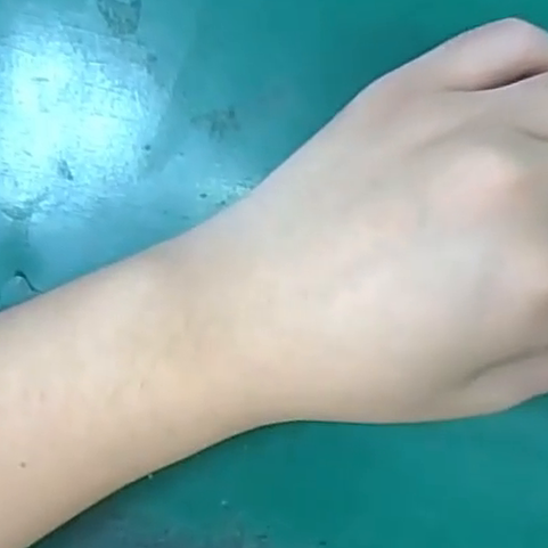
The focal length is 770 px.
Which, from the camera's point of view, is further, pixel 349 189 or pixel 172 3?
pixel 172 3

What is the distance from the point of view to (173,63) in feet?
0.836

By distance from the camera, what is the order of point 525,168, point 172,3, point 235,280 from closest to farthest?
point 525,168, point 235,280, point 172,3

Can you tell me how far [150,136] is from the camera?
0.257 m

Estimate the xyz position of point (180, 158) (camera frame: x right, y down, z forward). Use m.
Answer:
(-0.031, -0.039, 0.256)

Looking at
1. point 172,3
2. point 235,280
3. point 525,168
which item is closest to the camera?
point 525,168

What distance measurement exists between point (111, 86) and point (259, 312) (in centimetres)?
10.8

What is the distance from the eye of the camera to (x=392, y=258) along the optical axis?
0.600 feet

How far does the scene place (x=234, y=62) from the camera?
0.830 feet

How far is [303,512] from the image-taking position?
0.264 meters

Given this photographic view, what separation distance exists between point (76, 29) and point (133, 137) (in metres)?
0.042

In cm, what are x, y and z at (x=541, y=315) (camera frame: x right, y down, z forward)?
(5.9, 0.9, 17.5)

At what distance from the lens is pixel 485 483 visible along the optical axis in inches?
10.23

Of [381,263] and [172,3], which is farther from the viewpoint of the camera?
[172,3]

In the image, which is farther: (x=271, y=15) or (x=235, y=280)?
(x=271, y=15)

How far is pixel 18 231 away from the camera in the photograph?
0.864 feet

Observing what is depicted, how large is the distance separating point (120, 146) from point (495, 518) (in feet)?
0.574

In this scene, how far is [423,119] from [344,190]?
1.05 inches

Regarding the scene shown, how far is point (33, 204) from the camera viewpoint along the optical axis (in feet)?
0.859

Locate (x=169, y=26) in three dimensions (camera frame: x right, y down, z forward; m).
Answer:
(-0.035, -0.083, 0.253)

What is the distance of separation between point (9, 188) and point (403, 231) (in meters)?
0.148

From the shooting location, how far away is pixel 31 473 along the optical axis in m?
0.205
